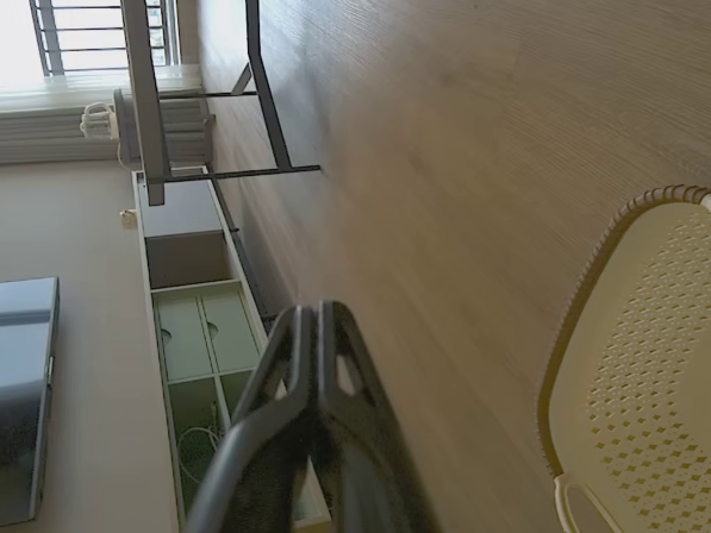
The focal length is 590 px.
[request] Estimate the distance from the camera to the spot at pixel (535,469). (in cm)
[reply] 84.5 cm.
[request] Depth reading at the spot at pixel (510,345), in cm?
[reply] 86.3 cm.
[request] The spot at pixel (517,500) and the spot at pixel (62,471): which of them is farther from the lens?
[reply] The spot at pixel (62,471).
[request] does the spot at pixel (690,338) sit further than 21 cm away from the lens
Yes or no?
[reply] Yes.
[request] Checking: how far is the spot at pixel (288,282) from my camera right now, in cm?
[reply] 209.5 cm.
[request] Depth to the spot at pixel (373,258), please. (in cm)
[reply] 132.0 cm.
